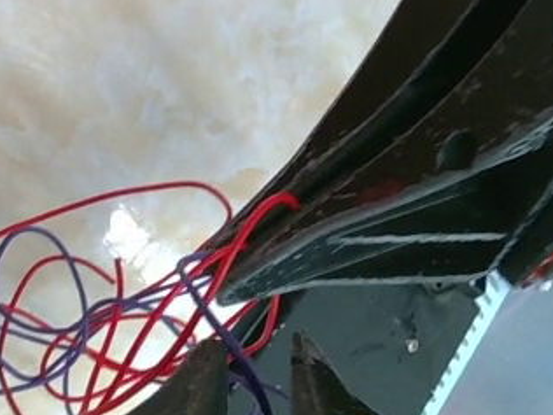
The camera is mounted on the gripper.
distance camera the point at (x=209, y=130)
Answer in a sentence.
Seen from the camera, the point at (x=209, y=130) lies at a depth of 32.0 centimeters.
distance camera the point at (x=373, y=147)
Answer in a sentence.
Seen from the camera, the point at (x=373, y=147) lies at a depth of 16.5 centimeters.
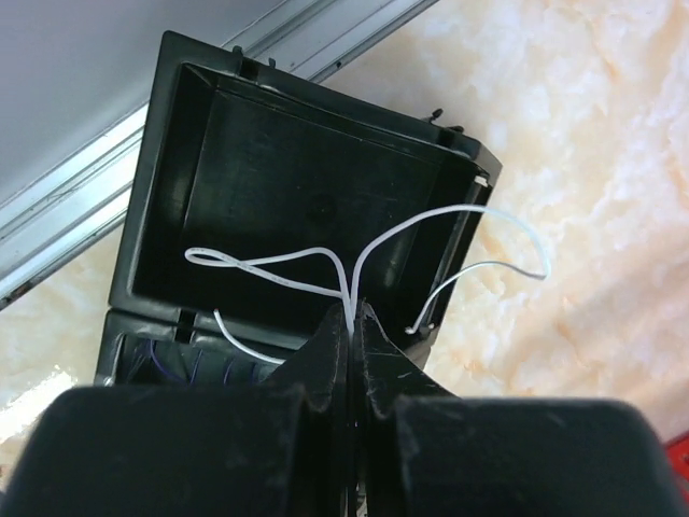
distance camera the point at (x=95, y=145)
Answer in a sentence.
Seen from the camera, the point at (x=95, y=145) lies at a depth of 26.8 centimeters.
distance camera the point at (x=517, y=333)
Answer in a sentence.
Seen from the camera, the point at (x=517, y=333) lies at a depth of 31.3 centimeters.
